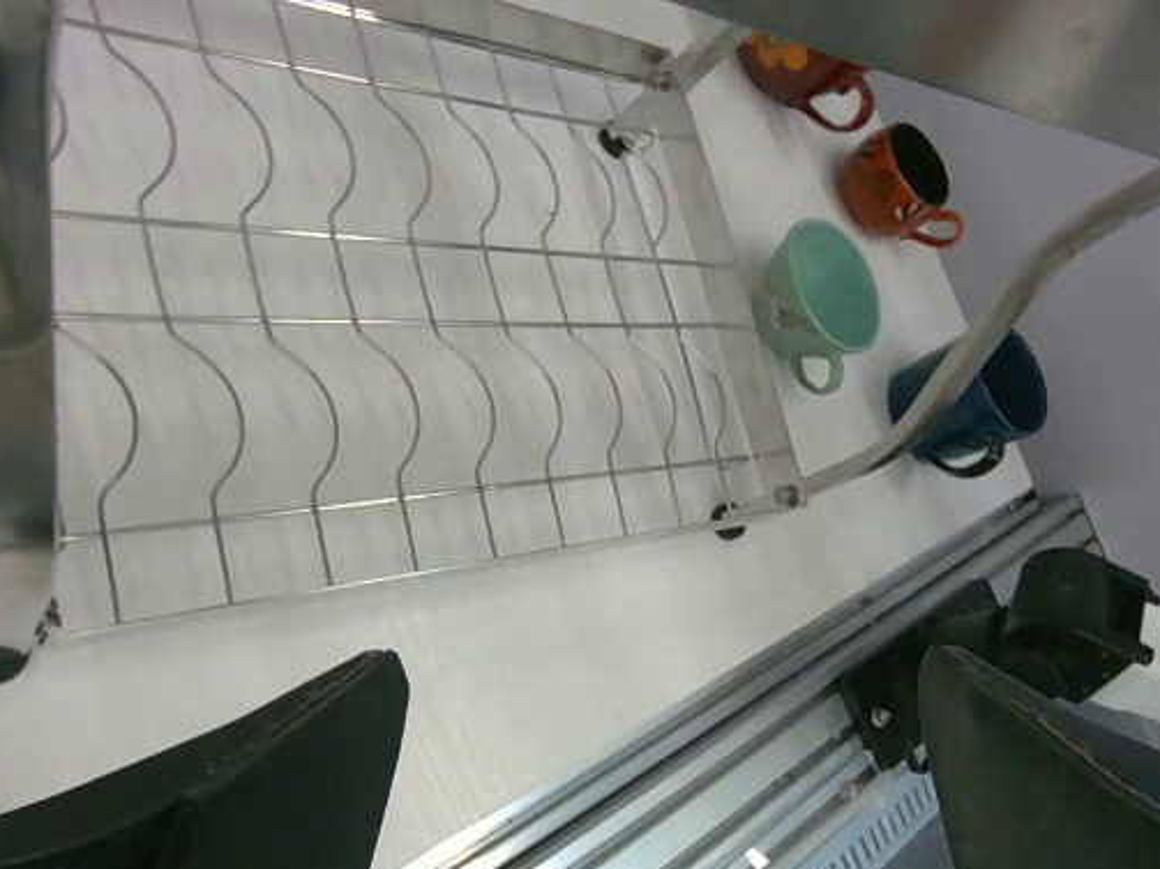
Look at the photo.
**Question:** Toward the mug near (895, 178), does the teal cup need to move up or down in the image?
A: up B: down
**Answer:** A: up

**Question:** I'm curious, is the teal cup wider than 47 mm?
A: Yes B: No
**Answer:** A: Yes

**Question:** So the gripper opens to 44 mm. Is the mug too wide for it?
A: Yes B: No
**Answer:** A: Yes

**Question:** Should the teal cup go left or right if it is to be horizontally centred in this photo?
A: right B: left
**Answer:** B: left

